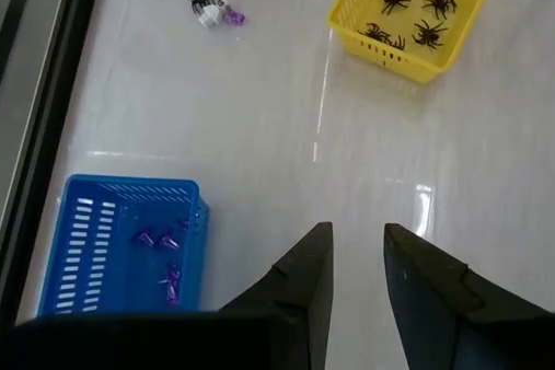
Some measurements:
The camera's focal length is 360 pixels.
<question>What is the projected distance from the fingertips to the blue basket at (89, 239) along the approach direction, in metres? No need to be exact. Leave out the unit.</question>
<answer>0.17</answer>
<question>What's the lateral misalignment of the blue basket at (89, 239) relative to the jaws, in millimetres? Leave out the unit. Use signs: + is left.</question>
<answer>215</answer>
